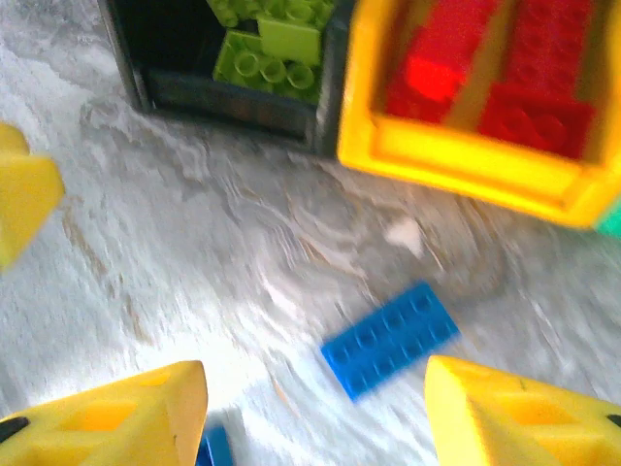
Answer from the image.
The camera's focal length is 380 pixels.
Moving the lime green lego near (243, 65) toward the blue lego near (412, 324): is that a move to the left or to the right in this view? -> right
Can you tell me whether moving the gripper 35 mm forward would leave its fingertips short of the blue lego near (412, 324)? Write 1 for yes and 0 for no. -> 1
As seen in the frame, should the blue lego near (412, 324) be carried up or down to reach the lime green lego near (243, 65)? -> up
